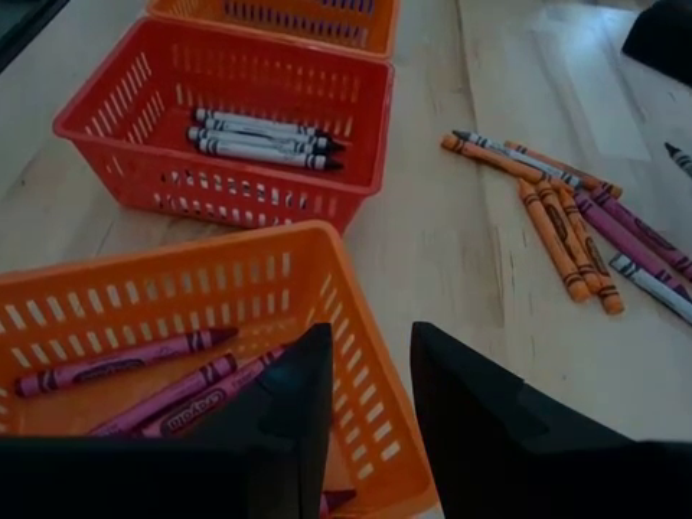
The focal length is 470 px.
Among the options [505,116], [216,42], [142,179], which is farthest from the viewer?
[505,116]

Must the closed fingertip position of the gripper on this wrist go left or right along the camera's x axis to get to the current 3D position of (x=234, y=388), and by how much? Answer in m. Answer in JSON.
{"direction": "left", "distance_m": 0.052}

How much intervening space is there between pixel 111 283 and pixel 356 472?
0.121 meters

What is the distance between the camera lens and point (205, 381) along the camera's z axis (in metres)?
0.194

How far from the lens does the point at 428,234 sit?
27.9 cm

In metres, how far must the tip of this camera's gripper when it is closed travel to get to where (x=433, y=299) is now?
0.148

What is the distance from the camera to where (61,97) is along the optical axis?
0.300 meters

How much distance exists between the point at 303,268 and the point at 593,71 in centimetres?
36.8

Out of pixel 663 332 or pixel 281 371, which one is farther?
pixel 663 332

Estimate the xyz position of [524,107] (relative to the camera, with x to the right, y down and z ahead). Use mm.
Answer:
(140, -120, 376)

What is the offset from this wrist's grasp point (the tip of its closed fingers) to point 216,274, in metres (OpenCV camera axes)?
(-0.059, -0.013, 0.083)

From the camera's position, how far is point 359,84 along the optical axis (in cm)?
28.8

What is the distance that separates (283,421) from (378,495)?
0.394 ft

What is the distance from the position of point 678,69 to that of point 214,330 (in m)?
0.248

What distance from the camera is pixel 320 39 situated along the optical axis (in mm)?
380

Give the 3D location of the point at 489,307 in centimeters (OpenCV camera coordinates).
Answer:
(7.6, 2.6, 25.4)

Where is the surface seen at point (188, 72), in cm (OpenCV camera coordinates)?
(-10.0, -11.8, 29.2)

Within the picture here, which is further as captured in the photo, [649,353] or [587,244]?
[587,244]

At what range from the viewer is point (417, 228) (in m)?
0.280

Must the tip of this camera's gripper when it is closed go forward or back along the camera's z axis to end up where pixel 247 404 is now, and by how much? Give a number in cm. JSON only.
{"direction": "back", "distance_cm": 4.3}

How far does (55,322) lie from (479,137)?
0.278m

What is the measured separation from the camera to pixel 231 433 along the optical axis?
0.058 metres

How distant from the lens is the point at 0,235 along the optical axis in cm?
23.0

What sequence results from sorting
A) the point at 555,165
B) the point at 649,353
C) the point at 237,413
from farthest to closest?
1. the point at 555,165
2. the point at 649,353
3. the point at 237,413

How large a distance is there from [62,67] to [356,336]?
0.298m

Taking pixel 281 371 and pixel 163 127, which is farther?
pixel 163 127

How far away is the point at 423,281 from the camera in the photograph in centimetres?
25.7
